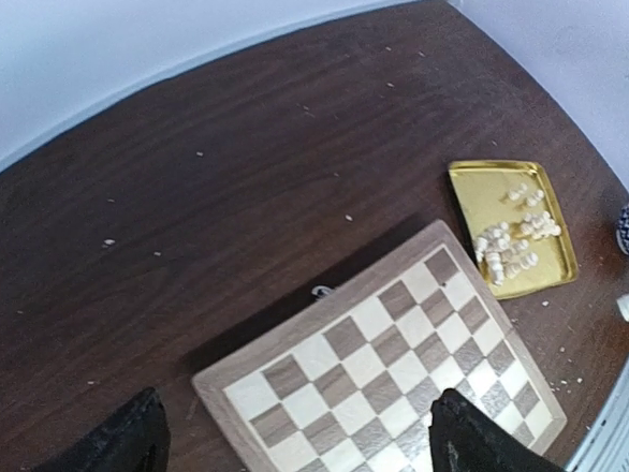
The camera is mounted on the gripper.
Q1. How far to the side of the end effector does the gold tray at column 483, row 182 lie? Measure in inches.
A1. right 9 in

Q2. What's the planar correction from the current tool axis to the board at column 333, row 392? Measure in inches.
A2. right 1 in, down 6 in

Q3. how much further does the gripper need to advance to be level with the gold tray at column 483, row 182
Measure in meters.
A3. ~0.35 m

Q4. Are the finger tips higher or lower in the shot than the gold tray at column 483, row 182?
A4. lower

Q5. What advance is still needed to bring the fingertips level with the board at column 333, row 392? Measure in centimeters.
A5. ~14 cm

